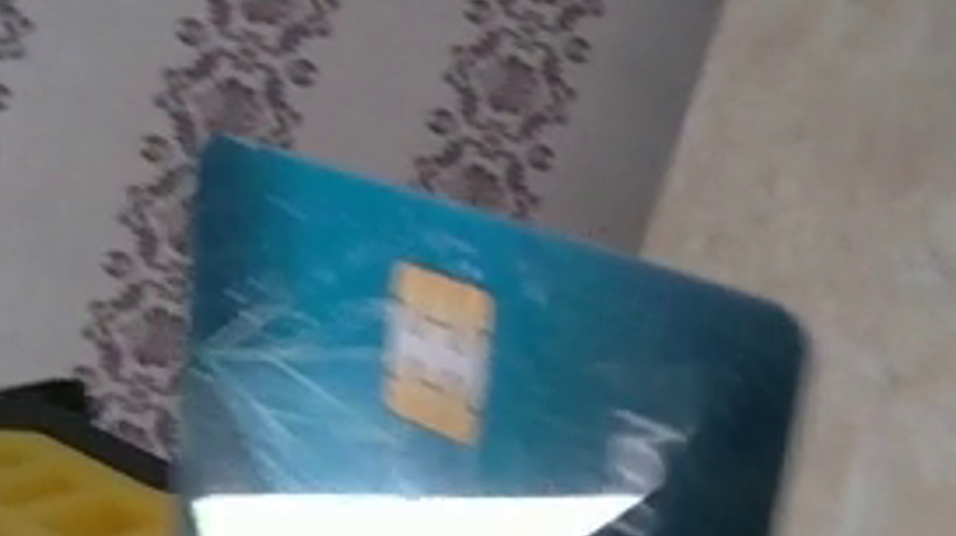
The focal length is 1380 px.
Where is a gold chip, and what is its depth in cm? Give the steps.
Position in the image: (435, 352)
Opposite edges: (429, 429), (443, 276)
Span in pixels = √((443 − 429)² + (429 − 276)²) = 154 px
Real span ≈ 1.1 cm
Depth = focal length × real span / span in pixels = 1380 × 1.1 / 154 = 9.9 cm
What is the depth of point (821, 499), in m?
0.465
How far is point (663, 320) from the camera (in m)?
0.084
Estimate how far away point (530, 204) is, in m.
0.729
